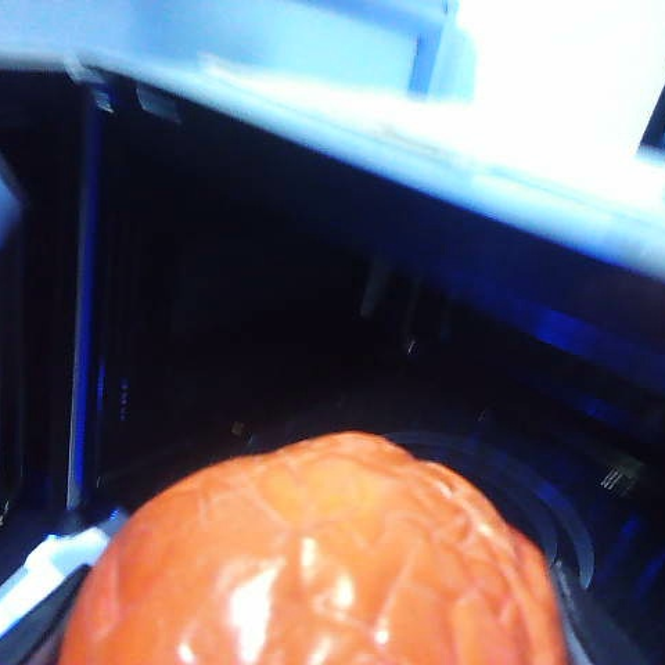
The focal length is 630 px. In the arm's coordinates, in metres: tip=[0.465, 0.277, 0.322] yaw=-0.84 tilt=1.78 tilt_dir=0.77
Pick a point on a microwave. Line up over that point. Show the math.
Microwave: pixel (230, 276)
Going straight down, the gripper lands at: (323, 575)
Gap right in the image ≈ -0.077 m
Gap up in the image ≈ 0.287 m
Image right, in the arm's axes = (cos(yaw), sin(yaw)) = (cos(-0.84), sin(-0.84)) = (0.667, -0.745)
Image up, in the arm's axes = (-sin(yaw), cos(yaw)) = (0.745, 0.667)
Move = gap right · image right + gap up · image up = -0.077 · (0.667, -0.745) + 0.287 · (0.745, 0.667) = (0.162, 0.249) m
Target = tip + move = (0.465, 0.277) + (0.162, 0.249) = (0.627, 0.526) m
Length of the move = √(0.162² + 0.249²) = 0.297 m
Lined up before moving (within 0.02 m)? 0.297 ≥ 0.02, so no
